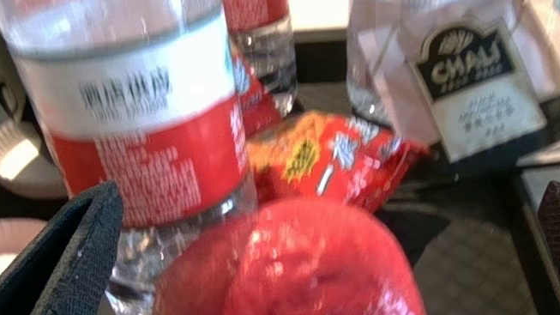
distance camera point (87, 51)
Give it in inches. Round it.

Its depth is about 6 inches.

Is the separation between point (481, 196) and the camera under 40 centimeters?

yes

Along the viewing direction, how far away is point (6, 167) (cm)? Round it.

Close to 36 centimeters.

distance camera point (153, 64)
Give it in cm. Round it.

I'd estimate 17 centimeters.

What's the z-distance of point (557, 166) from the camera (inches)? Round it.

The depth is 13 inches.

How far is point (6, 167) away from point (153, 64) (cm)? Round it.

Looks like 24 centimeters.

